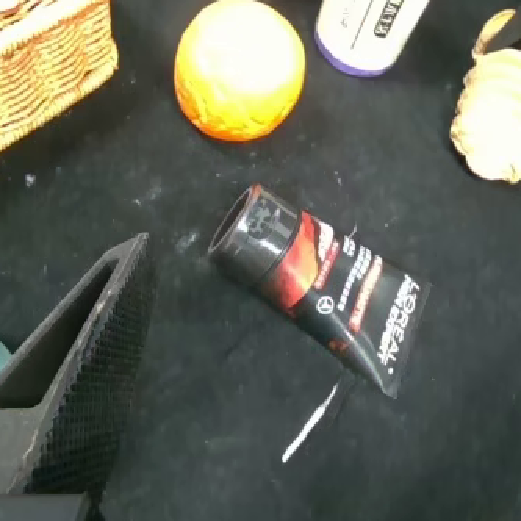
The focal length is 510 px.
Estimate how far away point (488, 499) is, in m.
0.277
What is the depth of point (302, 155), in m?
0.324
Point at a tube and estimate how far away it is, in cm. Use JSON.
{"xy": [344, 293], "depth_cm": 26.6}
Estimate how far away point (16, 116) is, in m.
0.262
